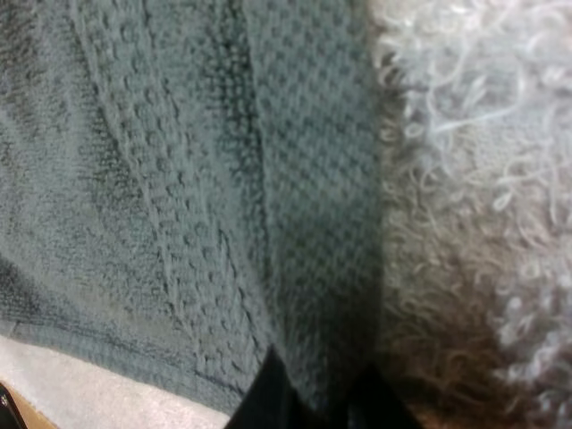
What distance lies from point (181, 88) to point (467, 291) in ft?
0.29

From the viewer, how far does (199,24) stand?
0.12 meters

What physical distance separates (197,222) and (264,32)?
2.94 inches

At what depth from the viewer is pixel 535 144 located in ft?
0.30

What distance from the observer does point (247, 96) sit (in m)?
0.12

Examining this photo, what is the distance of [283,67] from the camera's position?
11.0 centimetres

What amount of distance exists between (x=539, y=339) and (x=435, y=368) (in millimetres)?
26

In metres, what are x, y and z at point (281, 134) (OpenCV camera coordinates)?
(-0.002, -0.019, 0.116)

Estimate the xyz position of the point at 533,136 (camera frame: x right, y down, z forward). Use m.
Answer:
(0.040, -0.015, 0.092)

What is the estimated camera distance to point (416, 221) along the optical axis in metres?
0.11

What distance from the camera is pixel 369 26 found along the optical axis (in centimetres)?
9.9

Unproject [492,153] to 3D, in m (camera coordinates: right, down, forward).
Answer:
(0.035, -0.012, 0.097)

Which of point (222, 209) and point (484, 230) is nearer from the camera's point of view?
point (484, 230)

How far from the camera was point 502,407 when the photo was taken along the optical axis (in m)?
0.12

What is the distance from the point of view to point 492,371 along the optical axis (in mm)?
116

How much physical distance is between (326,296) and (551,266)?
0.155ft

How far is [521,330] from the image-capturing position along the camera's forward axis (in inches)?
4.22

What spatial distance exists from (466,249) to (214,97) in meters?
0.07

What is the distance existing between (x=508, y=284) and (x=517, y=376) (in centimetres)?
2.2

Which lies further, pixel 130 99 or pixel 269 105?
pixel 130 99
